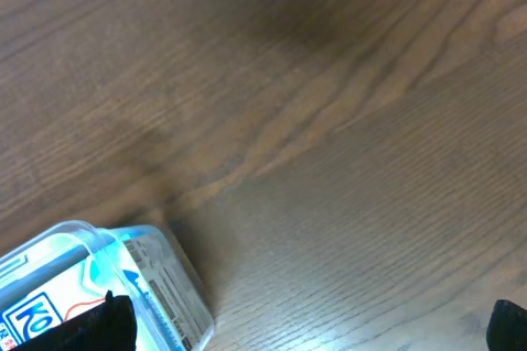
**Question:** left shift needed to align gripper with the container at pixel (51, 280)? Answer yes or no.
**Answer:** yes

**Question:** How far does the hand have to reach forward to get level with the container at pixel (51, 280)? Tell me briefly.
**Answer:** 15.4 centimetres more.

